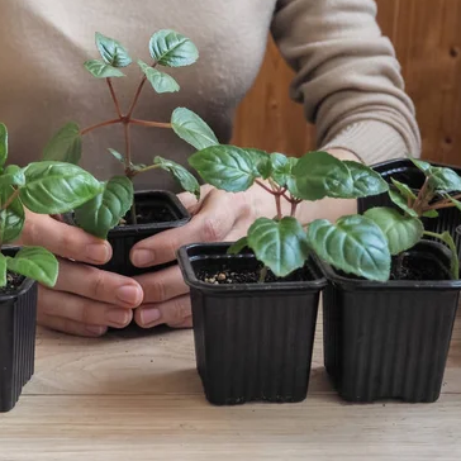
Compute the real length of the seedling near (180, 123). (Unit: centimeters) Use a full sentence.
The real-world length of the seedling near (180, 123) comes to approximately 14.5 centimeters.

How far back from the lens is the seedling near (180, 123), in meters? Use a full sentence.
The camera is separated from the seedling near (180, 123) by 0.849 meters.

